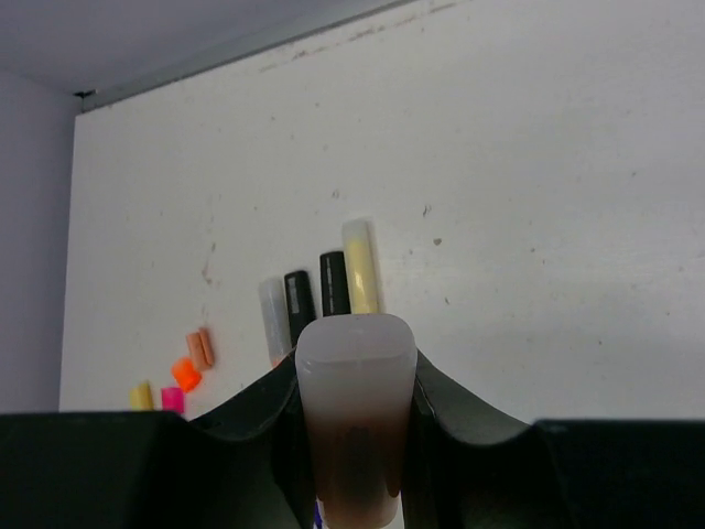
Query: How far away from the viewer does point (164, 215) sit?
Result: 51.5 cm
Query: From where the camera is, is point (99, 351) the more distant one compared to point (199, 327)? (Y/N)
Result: Y
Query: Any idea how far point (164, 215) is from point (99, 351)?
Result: 21.1 cm
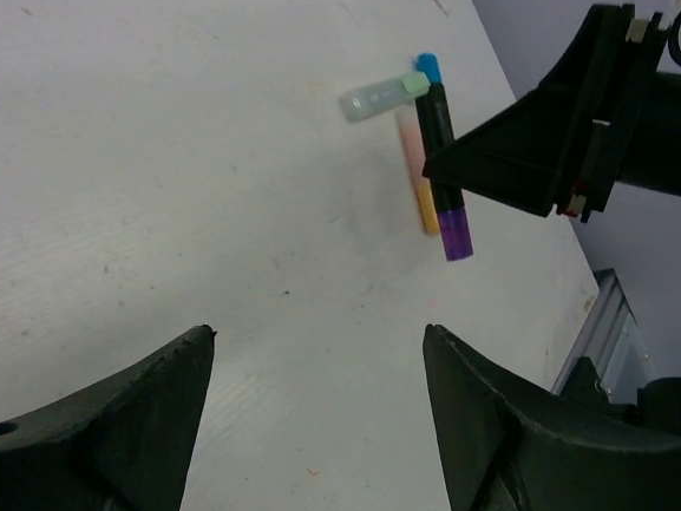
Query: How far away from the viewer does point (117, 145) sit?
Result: 24.8 cm
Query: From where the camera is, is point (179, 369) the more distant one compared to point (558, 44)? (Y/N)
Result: N
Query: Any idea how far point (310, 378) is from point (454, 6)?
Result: 48.4 cm
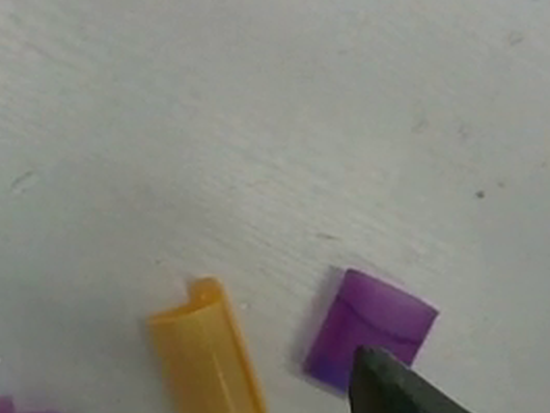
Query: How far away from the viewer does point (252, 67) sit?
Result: 21.7 cm
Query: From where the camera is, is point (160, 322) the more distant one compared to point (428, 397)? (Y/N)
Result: Y
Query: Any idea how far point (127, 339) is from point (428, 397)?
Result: 10.6 cm
